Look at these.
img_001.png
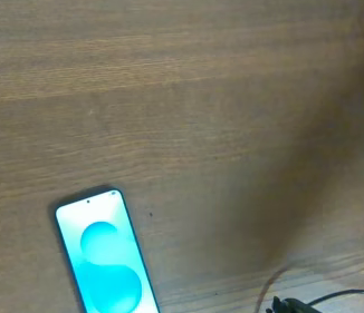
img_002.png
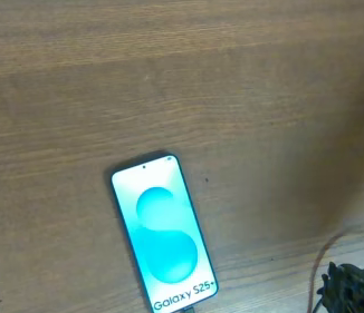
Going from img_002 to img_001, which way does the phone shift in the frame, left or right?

left

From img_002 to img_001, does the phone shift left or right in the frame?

left

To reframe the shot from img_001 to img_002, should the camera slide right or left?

left

